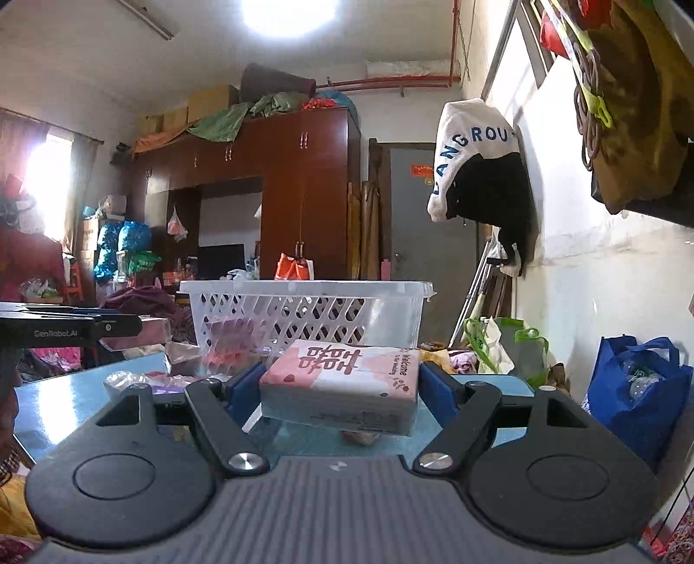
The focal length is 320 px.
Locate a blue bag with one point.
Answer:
(633, 391)

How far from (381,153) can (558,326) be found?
256.0 cm

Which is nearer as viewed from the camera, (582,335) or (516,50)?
(582,335)

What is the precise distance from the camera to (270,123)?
8.861 ft

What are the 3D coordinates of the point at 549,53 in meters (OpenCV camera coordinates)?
(0.864, -0.989, 0.861)

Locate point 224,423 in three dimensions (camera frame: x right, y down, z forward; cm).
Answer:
(-2.8, 3.1, 6.8)

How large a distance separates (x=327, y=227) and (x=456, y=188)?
149.3 cm

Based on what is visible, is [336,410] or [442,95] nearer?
[336,410]

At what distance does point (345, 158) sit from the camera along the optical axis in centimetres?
257.5

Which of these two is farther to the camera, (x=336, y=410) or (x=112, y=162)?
(x=112, y=162)

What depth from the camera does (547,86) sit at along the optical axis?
84.6 centimetres

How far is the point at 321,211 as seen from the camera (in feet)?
8.648

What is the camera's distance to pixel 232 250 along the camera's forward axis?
3142 mm

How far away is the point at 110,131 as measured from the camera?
3037 millimetres

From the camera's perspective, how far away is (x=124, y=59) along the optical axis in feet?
7.333

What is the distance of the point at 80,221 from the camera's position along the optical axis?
281.8 cm

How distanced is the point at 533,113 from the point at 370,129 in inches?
88.51

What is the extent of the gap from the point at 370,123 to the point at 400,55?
856 mm
